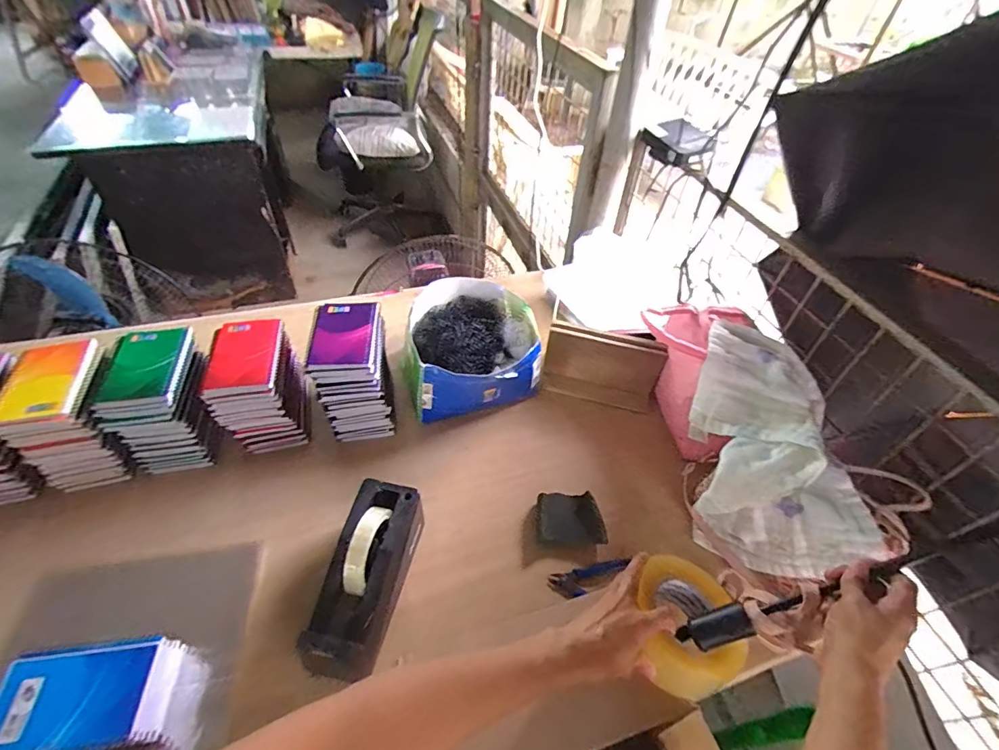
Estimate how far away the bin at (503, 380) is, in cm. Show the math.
Endpoints: (467, 277), (467, 415)
Physical size ≈ 24.6 cm
Apparent size = 415 - 277 = 138 px
Focal length ≈ 460 px
Distance = focal length * physical size / apparent size = 460 * 24.6 / 138 = 82.0 cm
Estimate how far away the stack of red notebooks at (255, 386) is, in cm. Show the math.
Endpoints: (257, 319), (256, 454)
Physical size ≈ 20.2 cm
Apparent size = sqrt((257 - 256)^2 + (454 - 319)^2) = 135 px
Distance = focal length * physical size / apparent size = 460 * 20.2 / 135 = 68.8 cm
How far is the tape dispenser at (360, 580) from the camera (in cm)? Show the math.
Endpoints: (396, 483), (327, 678)
Physical size ≈ 24.0 cm
Apparent size = sqrt((396 - 327)^2 + (678 - 483)^2) = 207 px
Distance = focal length * physical size / apparent size = 460 * 24.0 / 207 = 53.3 cm
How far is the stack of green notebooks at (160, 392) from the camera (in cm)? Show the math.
Endpoints: (151, 330), (151, 473)
Physical size ≈ 20.5 cm
Apparent size = 473 - 330 = 143 px
Distance = focal length * physical size / apparent size = 460 * 20.5 / 143 = 65.9 cm
